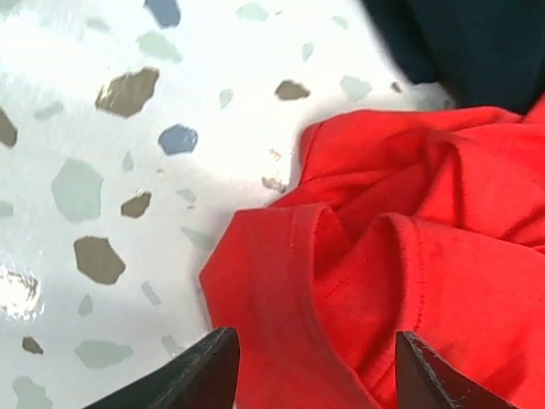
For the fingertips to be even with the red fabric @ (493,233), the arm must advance 0.056 metres.
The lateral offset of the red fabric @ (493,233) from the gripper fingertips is 0.067 metres right.
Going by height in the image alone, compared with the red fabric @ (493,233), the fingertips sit lower.
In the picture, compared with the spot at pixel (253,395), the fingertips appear higher.
